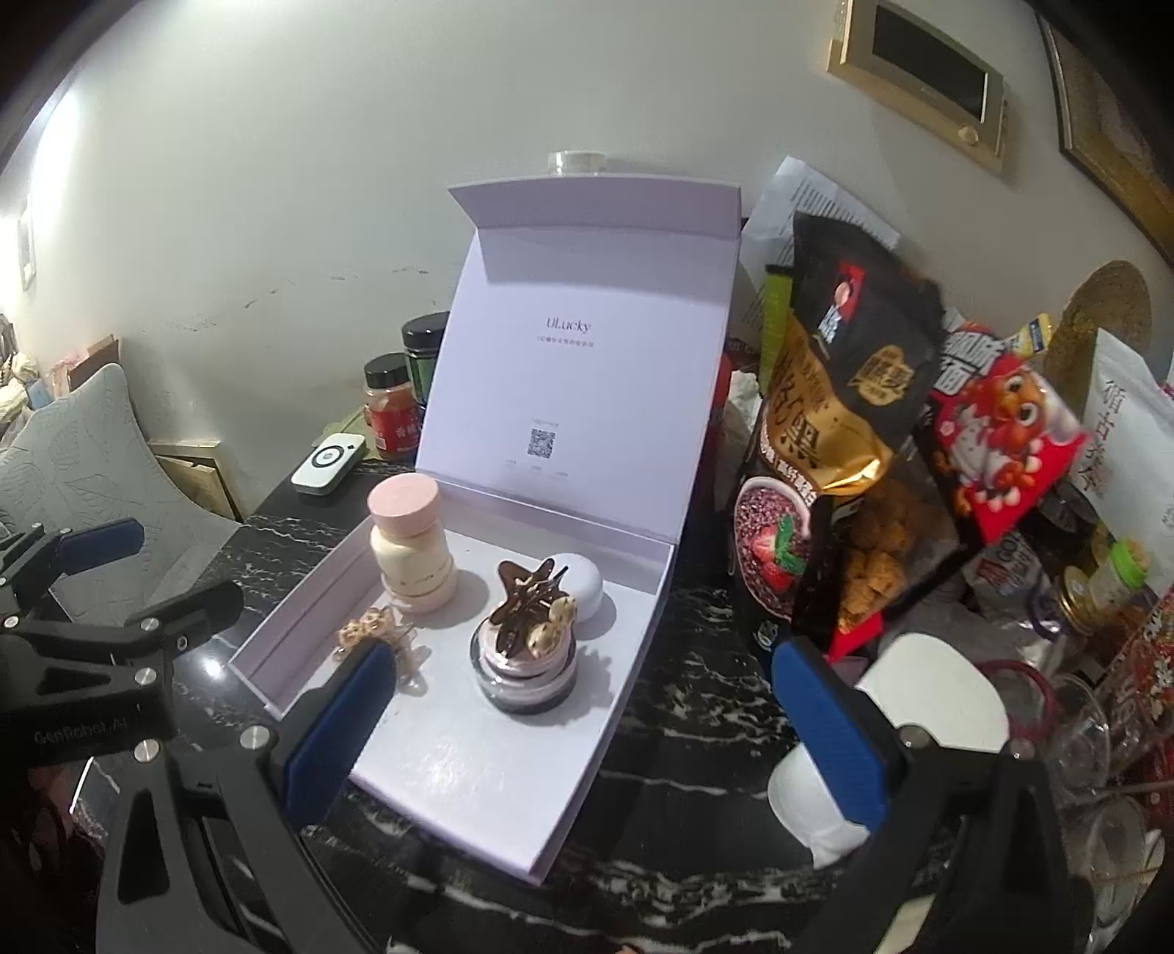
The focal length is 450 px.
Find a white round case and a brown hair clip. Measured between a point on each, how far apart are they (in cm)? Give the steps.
White round case: at (584, 584), depth ~ 29.9 cm
Brown hair clip: at (533, 602), depth ~ 23.9 cm
Offset across the image ~ 2.8 cm
Depth offset = 29.9 - 23.9 = 6.0 cm
Total distance = sqrt(offset across the image**2 + depth offset**2) = sqrt(2.8**2 + 6.0**2) = 6.6 cm
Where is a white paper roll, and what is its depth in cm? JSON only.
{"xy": [935, 691], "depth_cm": 13.0}
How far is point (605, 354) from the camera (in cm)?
30.4
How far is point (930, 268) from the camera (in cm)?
34.8
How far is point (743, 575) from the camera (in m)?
0.29
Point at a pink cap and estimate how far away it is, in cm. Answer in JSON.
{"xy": [403, 500], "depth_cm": 28.2}
